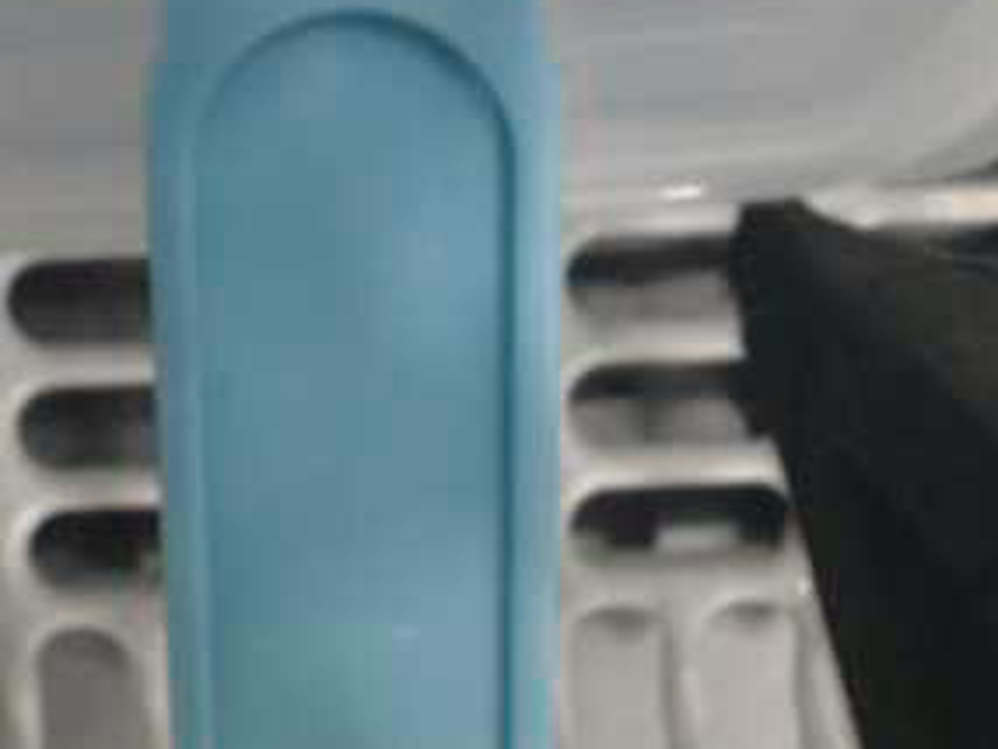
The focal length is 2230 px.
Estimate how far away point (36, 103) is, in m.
0.145
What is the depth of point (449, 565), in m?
0.144
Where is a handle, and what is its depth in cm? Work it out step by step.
Position in the image: (355, 526)
Opposite edges: (158, 422), (557, 417)
Size in pixels = sqrt((557 - 158)**2 + (422 - 417)**2) = 399 px
Real size ~ 2.5 cm
Depth = focal length * real size / size in pixels = 2230 * 2.5 / 399 = 14.0 cm
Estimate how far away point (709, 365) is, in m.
0.235
